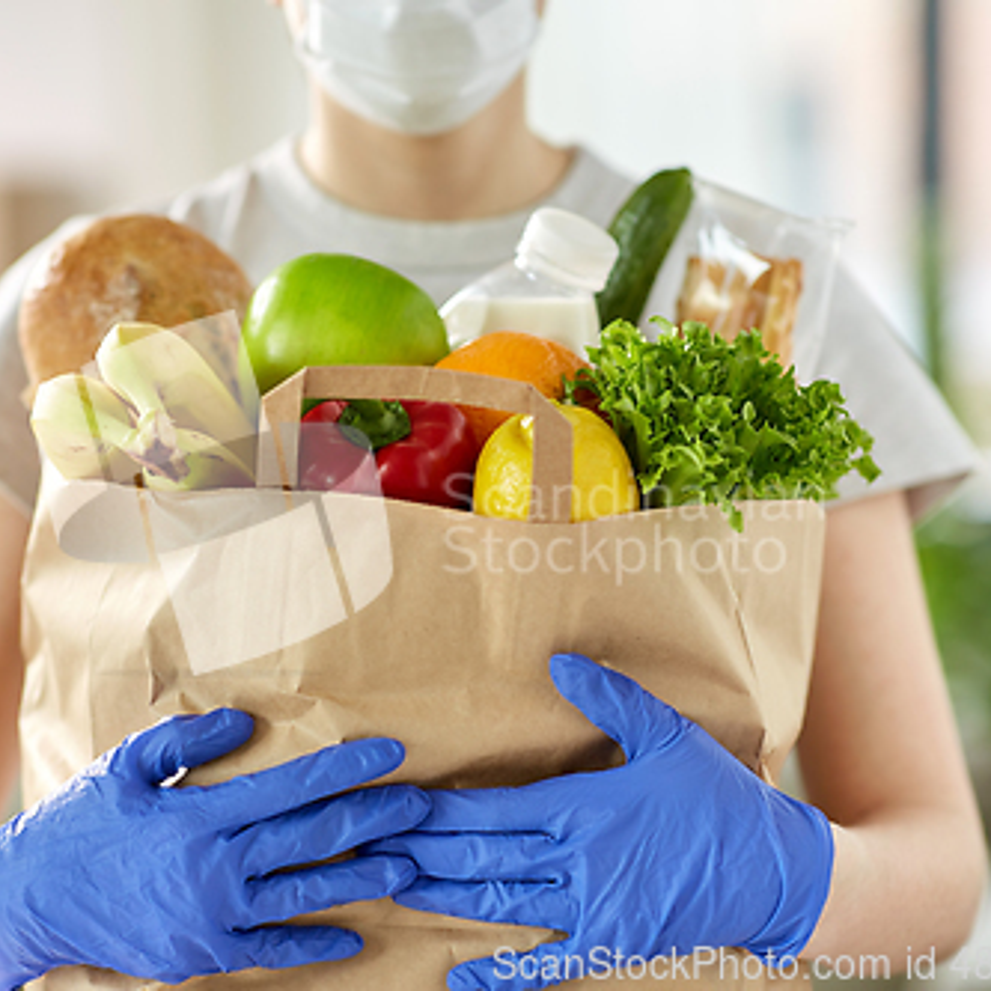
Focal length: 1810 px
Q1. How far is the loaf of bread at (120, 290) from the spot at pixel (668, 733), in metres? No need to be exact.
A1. 0.29 m

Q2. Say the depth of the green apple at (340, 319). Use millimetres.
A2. 734 mm

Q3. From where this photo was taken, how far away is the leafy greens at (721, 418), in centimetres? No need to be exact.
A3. 69 cm

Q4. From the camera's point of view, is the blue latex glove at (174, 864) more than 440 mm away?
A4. yes

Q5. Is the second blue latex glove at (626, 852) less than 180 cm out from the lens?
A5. yes

